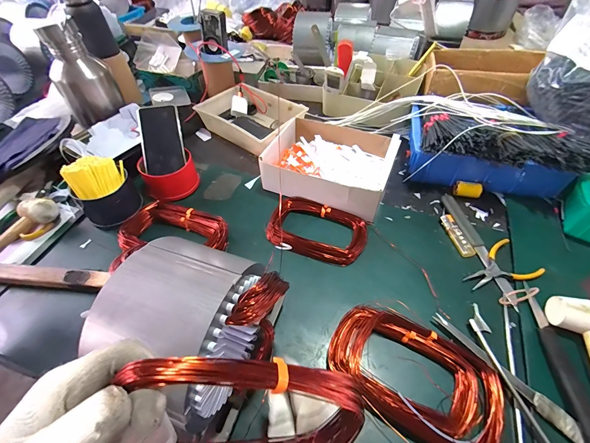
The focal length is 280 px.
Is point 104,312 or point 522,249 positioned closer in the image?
point 104,312

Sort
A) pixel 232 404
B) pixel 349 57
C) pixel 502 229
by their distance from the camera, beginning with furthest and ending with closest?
pixel 349 57 → pixel 502 229 → pixel 232 404

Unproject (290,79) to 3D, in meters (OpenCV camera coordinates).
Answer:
(-0.015, -0.441, 0.882)

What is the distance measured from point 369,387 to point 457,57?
77.5cm

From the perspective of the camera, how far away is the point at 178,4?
1.19 m

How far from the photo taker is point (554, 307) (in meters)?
0.40

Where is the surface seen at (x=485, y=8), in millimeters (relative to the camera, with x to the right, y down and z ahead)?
(719, -805, 1076)

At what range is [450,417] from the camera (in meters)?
0.32

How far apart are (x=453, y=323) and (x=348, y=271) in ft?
0.55

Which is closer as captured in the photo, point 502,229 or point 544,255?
point 544,255

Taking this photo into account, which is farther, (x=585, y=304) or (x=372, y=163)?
(x=372, y=163)

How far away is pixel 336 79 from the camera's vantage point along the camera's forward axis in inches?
27.66

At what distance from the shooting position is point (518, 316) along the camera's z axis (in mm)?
416

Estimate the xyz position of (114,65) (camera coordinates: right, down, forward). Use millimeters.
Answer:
(-466, -404, 736)

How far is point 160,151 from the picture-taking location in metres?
0.58

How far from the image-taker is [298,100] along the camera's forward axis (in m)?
0.84

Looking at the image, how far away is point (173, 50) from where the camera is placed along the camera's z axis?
849 millimetres

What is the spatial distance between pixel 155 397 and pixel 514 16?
5.296 feet

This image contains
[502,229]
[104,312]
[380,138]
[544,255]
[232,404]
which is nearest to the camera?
[104,312]

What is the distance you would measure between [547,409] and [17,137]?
107.2cm

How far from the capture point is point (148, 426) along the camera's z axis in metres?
0.14

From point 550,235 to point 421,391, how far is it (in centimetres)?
38.5

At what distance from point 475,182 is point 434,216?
0.11m
